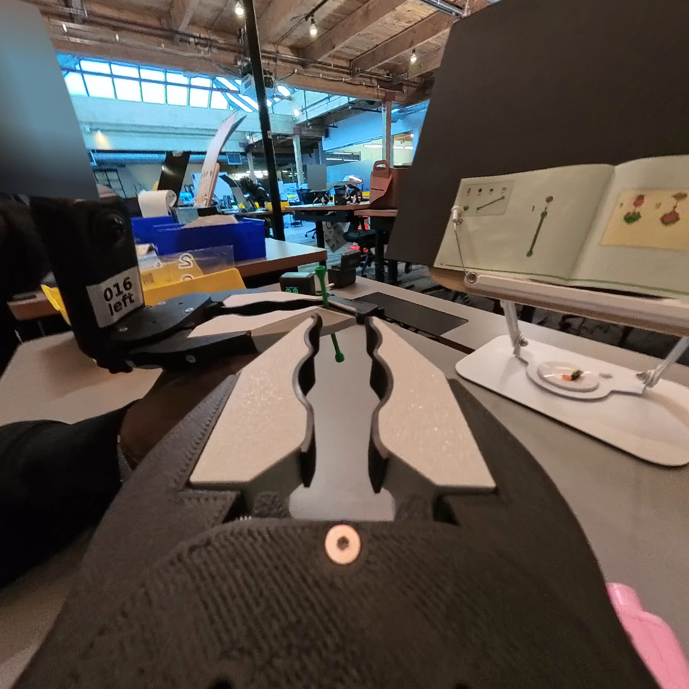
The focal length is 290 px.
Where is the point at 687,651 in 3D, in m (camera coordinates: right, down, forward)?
(0.185, 0.166, 0.156)

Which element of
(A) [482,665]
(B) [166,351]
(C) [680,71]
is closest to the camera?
(A) [482,665]

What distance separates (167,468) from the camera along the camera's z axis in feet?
0.22

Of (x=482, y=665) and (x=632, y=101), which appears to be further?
(x=632, y=101)

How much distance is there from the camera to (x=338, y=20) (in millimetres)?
4849

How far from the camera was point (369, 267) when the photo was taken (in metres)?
3.60

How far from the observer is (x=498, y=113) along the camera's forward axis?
30.9 cm

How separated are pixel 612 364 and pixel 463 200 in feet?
1.01

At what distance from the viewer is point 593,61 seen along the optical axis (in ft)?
0.83

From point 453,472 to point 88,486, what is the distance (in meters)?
0.24

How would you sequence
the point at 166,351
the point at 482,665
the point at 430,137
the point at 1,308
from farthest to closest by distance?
the point at 1,308, the point at 430,137, the point at 166,351, the point at 482,665

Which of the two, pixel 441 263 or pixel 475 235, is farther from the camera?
pixel 441 263

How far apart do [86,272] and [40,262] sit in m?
0.76

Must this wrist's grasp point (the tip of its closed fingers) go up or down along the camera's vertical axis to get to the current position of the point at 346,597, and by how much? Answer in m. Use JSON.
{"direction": "down", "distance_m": 0.053}

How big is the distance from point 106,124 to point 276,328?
718.4 centimetres

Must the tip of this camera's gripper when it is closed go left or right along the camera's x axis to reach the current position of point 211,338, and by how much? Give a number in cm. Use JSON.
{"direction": "left", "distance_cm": 7.7}

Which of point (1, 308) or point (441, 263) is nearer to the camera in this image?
point (441, 263)

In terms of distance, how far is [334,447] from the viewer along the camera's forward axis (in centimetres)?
29.3

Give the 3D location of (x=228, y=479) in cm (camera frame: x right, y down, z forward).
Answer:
(-2.6, 3.0, 6.4)

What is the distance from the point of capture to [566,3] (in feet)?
0.88

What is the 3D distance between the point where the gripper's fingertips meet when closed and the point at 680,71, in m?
0.32

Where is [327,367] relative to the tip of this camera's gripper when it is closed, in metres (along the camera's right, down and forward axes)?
(-0.025, 0.048, 0.275)

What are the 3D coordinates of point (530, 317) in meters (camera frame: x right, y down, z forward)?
(1.211, -0.178, 1.878)

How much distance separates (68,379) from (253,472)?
0.54m

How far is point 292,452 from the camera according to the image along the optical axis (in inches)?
2.74

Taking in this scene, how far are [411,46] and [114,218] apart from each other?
23.367 feet

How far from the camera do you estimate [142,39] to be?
4.44m
